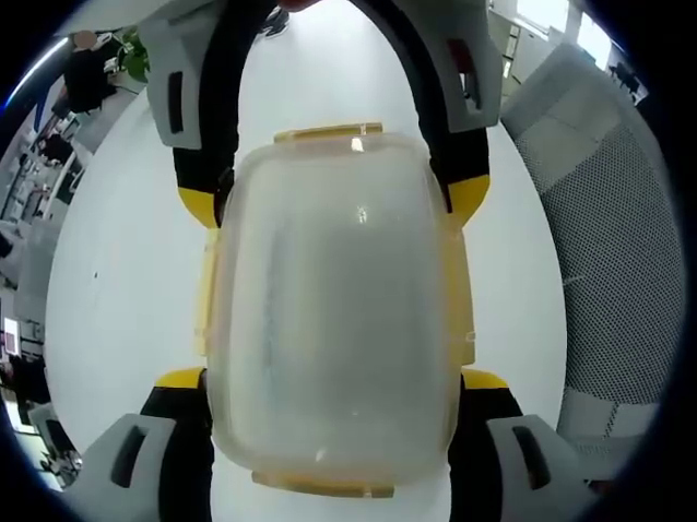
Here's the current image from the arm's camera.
Please report the distance between the lens and the surface at 167,215. Use mm.
203 mm
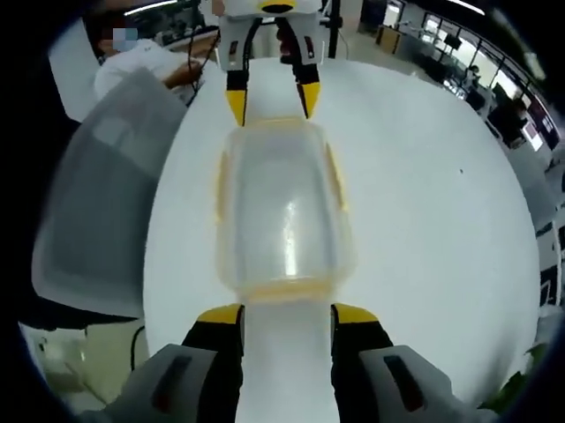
Please report the distance between the lens and the surface at 250,316. Use mm.
183 mm
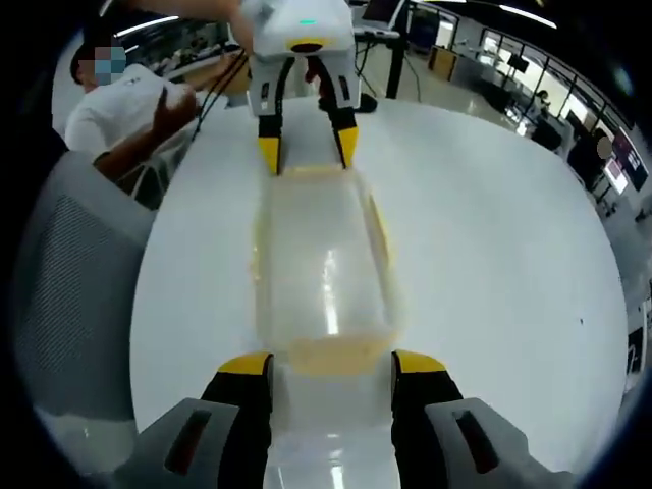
Please report the distance between the lens and the surface at 374,121. Use mm.
296 mm
